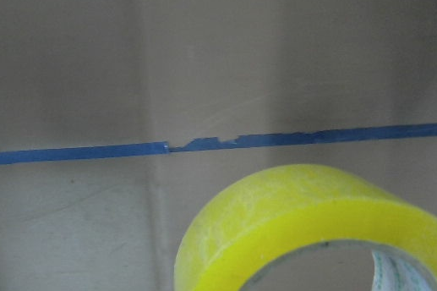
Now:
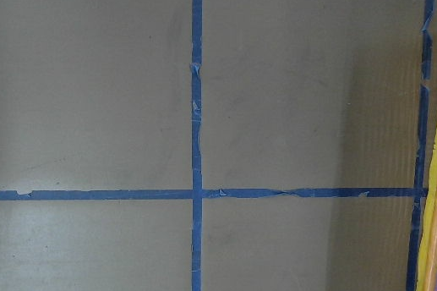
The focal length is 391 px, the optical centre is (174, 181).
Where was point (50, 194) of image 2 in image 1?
[262, 138]
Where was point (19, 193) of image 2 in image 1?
[222, 140]
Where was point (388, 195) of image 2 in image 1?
out of view
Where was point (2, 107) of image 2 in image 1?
[200, 23]
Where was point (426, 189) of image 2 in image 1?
out of view
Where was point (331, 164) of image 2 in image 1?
out of view
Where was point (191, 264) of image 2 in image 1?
out of view
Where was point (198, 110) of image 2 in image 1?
out of view
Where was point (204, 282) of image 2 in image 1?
out of view
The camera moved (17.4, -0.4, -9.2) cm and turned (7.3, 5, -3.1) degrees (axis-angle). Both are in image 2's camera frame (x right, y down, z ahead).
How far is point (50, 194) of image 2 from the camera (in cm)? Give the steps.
In image 1: (262, 138)
Lens distortion: small
Without the rotation = (262, 138) rotated by (-7.3, -5, 3.1) degrees = (227, 192)
Shift in x = 227 - 50 = 177 px
Pixels from centre = 227 - 174 = 53 px
Depth = (focal length * move right - pixels from centre * move ahead) / shift = (391 * 17.4 - 53 * (-9.2)) / 177 = (6803.4 - (-487.6)) / 177 = 7291 / 177 = 41.2 cm
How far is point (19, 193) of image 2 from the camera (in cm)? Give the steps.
In image 1: (222, 140)
Lens distortion: small
Without the rotation = (222, 140) rotated by (-7.3, -5, 3.1) degrees = (188, 192)
Shift in x = 188 - 19 = 169 px
Pixels from centre = 188 - 174 = 14 px
Depth = (focal length * move right - pixels from centre * move ahead) / shift = (391 * 17.4 - 14 * (-9.2)) / 169 = (6803.4 - (-128.8)) / 169 = 6932.2 / 169 = 41.0 cm
